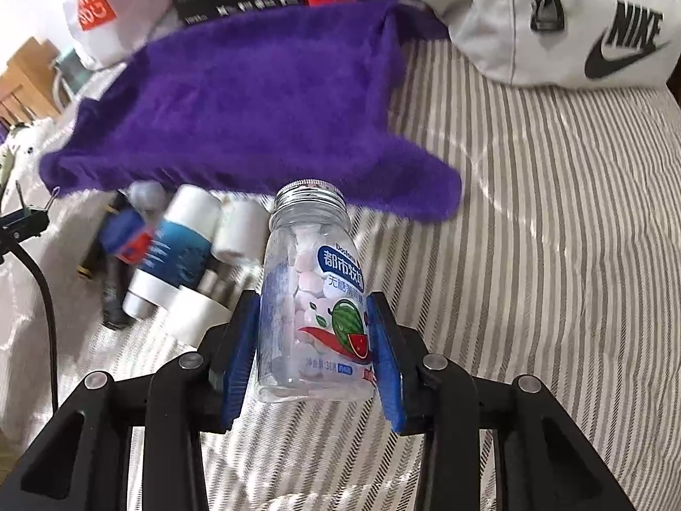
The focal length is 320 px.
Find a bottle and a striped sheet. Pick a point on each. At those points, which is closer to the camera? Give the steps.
Bottle: pixel (313, 351), depth ≈ 8.7 cm
Striped sheet: pixel (576, 268), depth ≈ 13.9 cm
Comparison: 8.7 < 13.9
Answer: bottle
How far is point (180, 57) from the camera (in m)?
0.347
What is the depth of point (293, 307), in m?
0.096
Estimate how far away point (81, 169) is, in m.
0.257
